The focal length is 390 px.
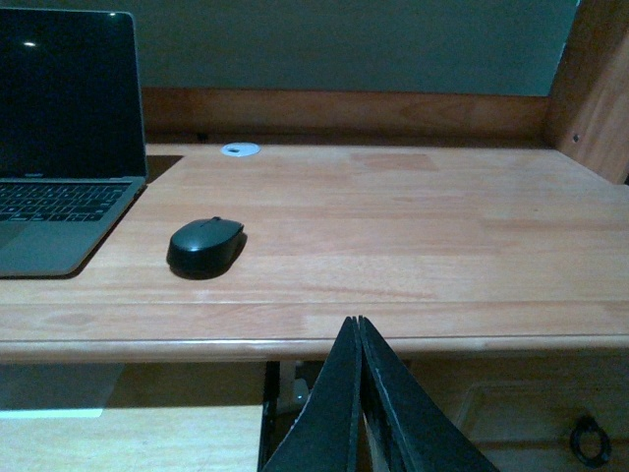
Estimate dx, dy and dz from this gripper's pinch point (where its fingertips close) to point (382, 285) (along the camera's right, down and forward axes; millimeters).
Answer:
(54, 19, 257)

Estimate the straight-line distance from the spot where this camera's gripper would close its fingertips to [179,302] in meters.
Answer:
0.264

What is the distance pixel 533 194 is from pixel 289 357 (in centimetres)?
41.8

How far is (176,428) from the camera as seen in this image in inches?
12.27

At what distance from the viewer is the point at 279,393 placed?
0.339 metres

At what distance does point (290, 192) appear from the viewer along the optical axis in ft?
1.712

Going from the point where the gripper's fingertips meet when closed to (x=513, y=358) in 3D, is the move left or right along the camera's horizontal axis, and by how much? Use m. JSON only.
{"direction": "right", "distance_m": 0.160}

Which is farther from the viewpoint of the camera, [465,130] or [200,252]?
[465,130]

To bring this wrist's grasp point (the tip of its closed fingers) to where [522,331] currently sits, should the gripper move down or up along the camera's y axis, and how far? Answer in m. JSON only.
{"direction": "down", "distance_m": 0.050}

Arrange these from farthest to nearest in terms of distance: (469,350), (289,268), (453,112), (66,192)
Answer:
(453,112) > (66,192) > (289,268) > (469,350)

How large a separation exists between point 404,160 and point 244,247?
334 millimetres

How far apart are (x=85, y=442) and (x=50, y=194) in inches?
12.51

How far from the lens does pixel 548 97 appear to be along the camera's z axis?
28.02 inches

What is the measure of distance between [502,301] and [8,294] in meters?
0.429

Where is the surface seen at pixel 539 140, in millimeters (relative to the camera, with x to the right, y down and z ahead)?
(417, -187, 722)

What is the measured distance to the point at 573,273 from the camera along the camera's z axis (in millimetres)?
378

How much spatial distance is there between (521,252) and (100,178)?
52.7cm

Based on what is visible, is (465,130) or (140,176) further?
(465,130)

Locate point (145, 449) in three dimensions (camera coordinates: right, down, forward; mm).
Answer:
(-129, 160, 296)

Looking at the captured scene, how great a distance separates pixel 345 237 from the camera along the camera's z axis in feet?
1.399

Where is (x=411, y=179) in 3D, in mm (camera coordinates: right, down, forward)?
(138, -88, 561)

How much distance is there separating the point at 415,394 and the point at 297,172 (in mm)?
523

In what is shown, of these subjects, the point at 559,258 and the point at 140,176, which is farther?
the point at 140,176

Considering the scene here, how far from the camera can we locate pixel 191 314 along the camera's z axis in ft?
1.052

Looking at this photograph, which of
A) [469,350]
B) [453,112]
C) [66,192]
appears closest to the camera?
[469,350]

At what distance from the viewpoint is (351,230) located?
43.9cm

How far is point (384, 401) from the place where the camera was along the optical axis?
0.071 metres
